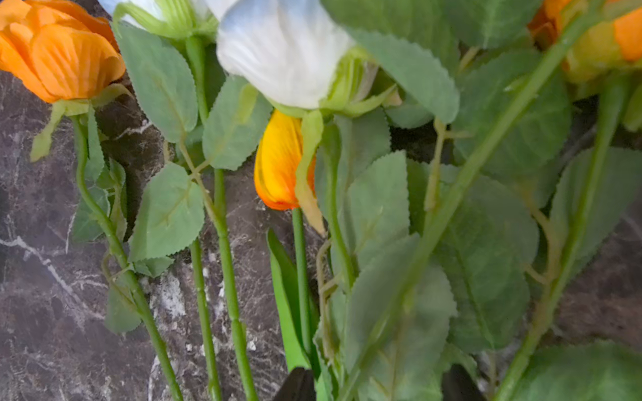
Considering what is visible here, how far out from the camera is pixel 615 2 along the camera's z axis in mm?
79

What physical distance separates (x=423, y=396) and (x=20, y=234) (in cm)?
36.9

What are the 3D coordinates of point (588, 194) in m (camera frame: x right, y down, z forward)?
(0.090, -0.002, 0.100)

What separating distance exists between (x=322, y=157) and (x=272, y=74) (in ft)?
0.103

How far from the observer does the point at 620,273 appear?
0.106 meters

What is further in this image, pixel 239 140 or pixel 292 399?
pixel 239 140

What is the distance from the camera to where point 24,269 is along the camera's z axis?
0.333 metres

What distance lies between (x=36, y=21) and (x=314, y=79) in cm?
21.5

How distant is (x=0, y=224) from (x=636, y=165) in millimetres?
474

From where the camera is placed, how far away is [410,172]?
0.356 feet

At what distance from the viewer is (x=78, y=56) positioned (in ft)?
0.766

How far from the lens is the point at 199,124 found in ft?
0.574

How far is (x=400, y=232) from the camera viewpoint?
0.356ft

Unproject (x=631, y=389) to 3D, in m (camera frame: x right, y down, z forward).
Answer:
(0.104, 0.059, 0.098)

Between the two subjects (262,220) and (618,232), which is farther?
(262,220)

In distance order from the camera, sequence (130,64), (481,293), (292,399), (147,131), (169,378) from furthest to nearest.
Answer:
1. (147,131)
2. (169,378)
3. (130,64)
4. (481,293)
5. (292,399)

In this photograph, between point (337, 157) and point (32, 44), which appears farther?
point (32, 44)

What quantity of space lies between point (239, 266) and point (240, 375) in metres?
0.058

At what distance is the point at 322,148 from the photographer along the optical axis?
0.394ft

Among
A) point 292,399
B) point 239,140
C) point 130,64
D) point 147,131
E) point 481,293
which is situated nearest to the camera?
point 292,399

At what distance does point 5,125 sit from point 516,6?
43.2 cm

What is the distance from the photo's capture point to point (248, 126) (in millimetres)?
158

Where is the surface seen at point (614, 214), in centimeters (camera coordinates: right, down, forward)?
(10.7, 0.5, 10.7)
